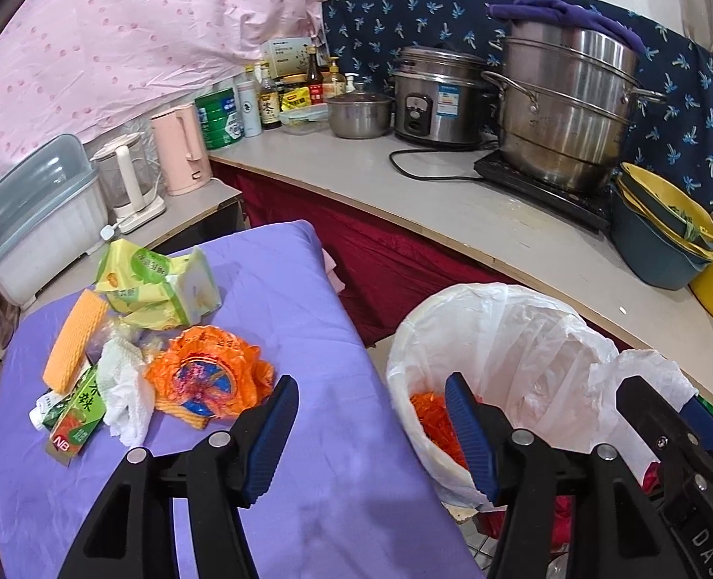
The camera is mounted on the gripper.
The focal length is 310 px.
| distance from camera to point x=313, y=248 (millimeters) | 467 |
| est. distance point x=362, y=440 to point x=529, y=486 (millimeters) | 219 |
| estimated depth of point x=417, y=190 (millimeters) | 507 |
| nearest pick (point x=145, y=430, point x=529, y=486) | point x=529, y=486 |
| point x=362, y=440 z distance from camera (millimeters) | 248 |
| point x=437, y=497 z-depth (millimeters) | 210 |
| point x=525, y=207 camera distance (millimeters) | 475 |
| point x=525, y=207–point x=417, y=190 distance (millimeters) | 202 |
